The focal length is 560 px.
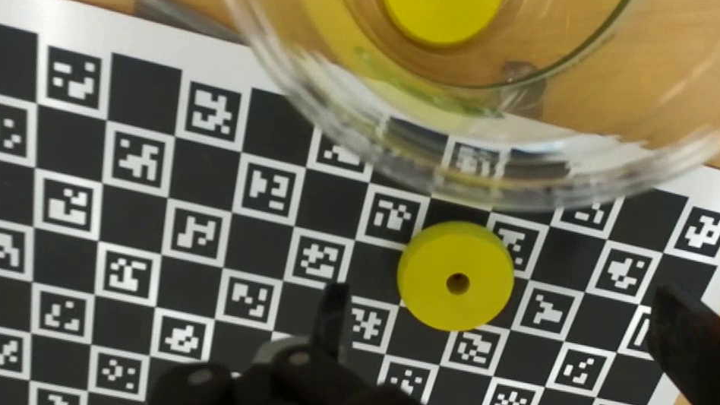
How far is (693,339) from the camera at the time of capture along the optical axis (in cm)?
13.0

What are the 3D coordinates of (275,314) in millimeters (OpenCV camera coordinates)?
(-29, 38, 190)

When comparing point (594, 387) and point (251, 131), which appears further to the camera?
point (594, 387)

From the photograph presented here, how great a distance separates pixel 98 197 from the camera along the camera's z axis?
7.09 inches

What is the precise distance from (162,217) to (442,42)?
10.3 centimetres

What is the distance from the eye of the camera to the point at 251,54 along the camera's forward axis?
164mm

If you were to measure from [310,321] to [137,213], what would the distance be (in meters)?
0.065

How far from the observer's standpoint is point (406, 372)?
196 mm

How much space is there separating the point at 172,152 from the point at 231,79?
0.029 metres

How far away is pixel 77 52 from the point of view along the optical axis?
0.166 m

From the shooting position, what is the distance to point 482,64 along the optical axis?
178mm

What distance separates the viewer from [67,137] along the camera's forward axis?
0.174 metres

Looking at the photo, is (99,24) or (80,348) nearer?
(99,24)

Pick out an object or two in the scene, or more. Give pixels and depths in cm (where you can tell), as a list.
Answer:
- checkered board (137,214): 18.1 cm
- clear cup (554,189)

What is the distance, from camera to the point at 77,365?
201mm

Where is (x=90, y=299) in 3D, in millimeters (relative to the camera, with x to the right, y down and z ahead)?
(-90, 32, 192)

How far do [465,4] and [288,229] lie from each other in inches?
3.47
